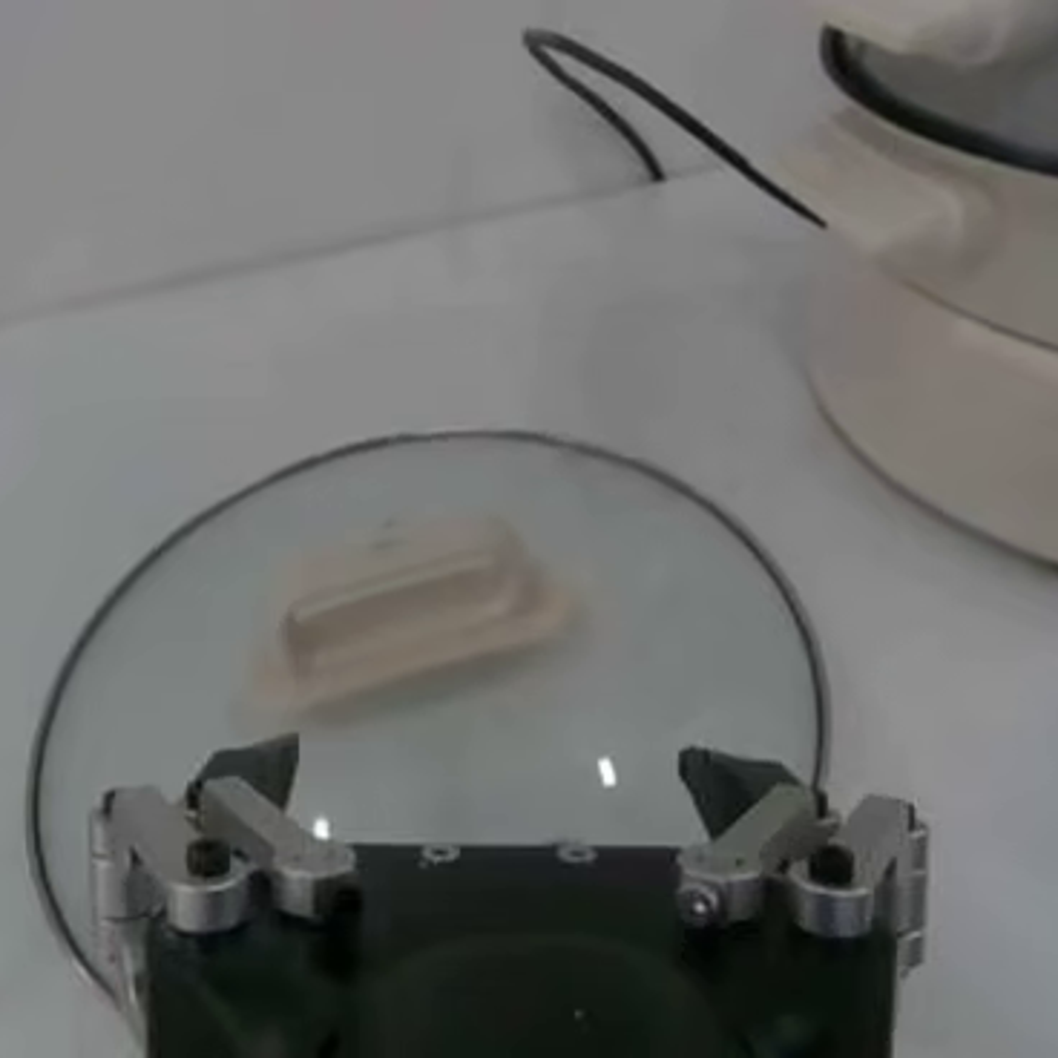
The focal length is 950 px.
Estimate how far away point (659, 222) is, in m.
0.574
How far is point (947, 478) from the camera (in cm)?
35.4
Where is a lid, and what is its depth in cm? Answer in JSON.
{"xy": [472, 605], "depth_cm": 32.5}
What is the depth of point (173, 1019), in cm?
13.6
